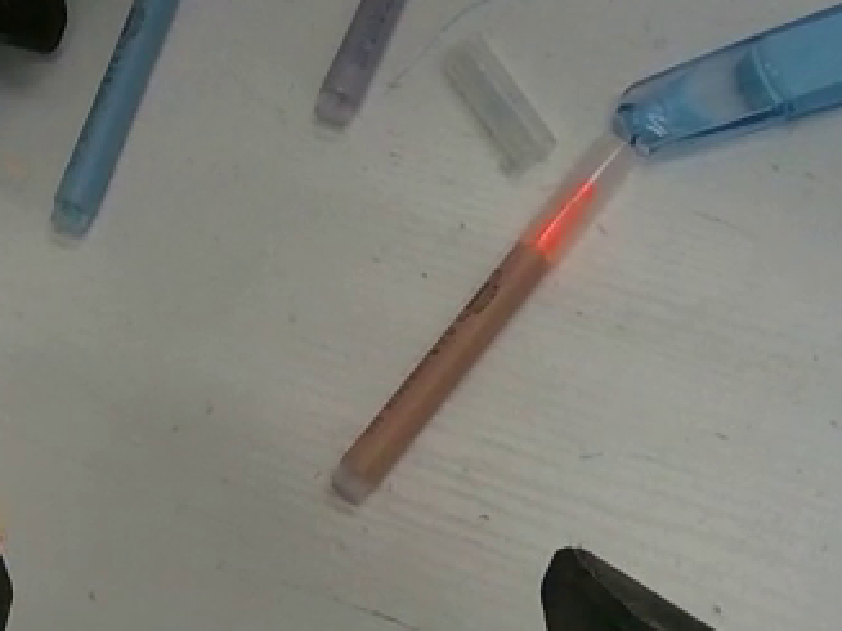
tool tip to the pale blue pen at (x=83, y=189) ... 169 millimetres
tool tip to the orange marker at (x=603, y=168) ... 179 millimetres
